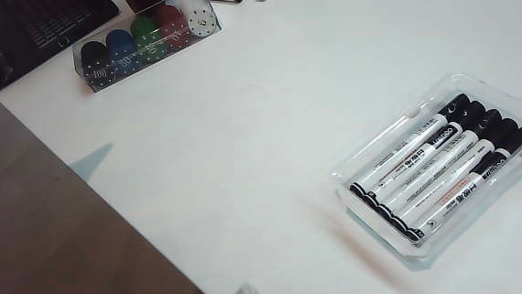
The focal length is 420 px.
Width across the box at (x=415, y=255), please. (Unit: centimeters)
approx. 11.3 centimeters
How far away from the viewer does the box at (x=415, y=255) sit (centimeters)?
approx. 31.2 centimeters
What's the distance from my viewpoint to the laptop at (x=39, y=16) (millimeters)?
approx. 757 millimeters
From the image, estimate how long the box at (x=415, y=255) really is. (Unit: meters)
approx. 0.172 meters
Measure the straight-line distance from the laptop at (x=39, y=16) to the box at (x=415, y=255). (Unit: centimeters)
approx. 76.6 centimeters
